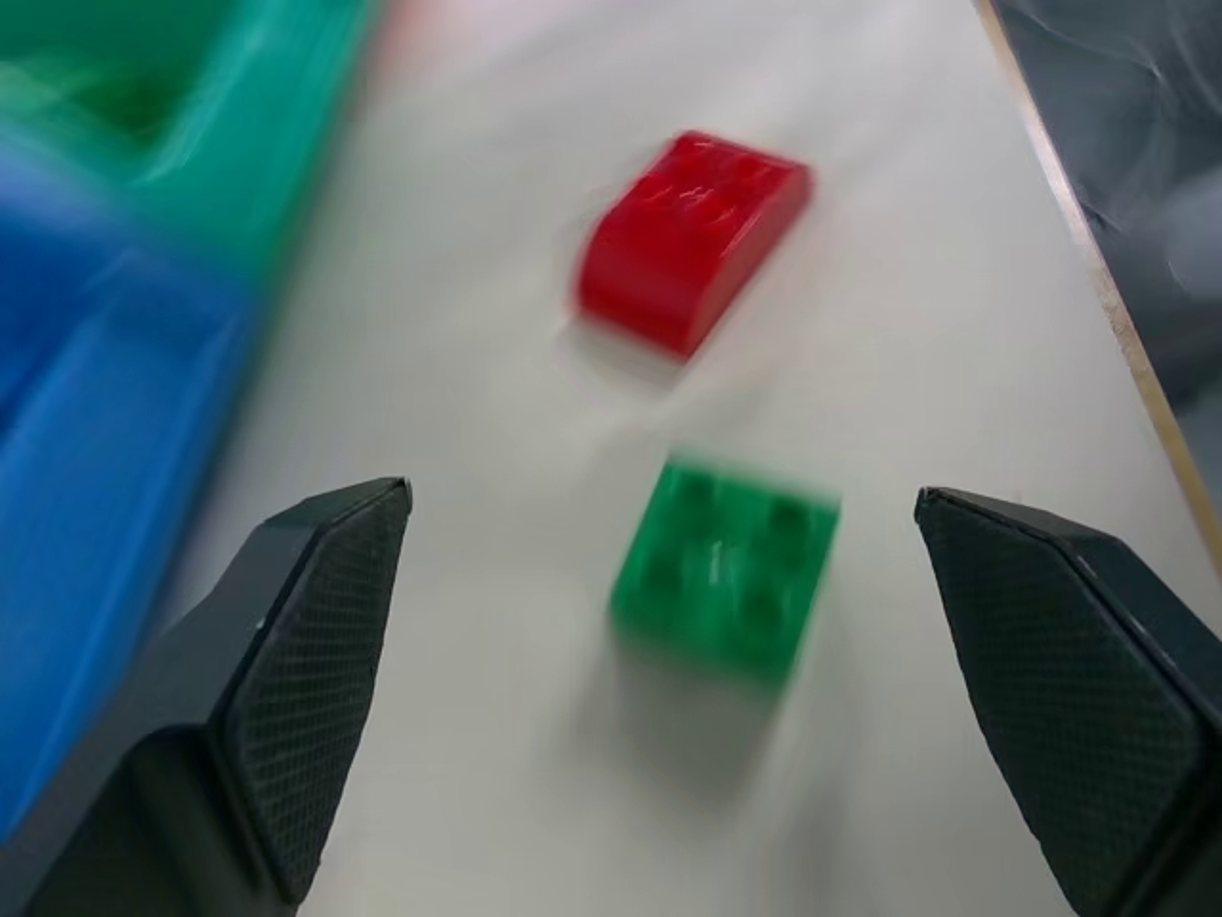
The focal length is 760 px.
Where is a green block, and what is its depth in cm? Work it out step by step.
Pixel: (728, 554)
Endpoints: (632, 540), (815, 597)
Size in pixels = √((815 − 632)² + (597 − 540)²) = 192 px
Actual size ≈ 3.2 cm
Depth = focal length × actual size / size in pixels = 760 × 3.2 / 192 = 12.7 cm
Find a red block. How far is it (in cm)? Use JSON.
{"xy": [673, 253], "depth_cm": 16.8}
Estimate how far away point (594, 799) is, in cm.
13.1
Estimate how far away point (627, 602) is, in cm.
12.8
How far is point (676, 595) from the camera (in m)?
0.125
